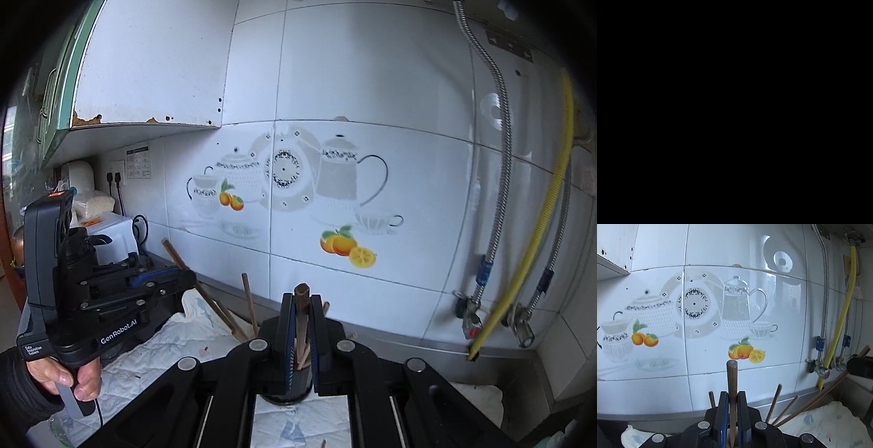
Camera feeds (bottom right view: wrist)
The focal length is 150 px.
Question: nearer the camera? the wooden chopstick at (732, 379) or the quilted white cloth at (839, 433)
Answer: the wooden chopstick

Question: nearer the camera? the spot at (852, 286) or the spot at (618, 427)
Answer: the spot at (618, 427)

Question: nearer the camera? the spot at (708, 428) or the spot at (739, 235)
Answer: the spot at (708, 428)

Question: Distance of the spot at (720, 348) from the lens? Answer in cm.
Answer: about 35cm

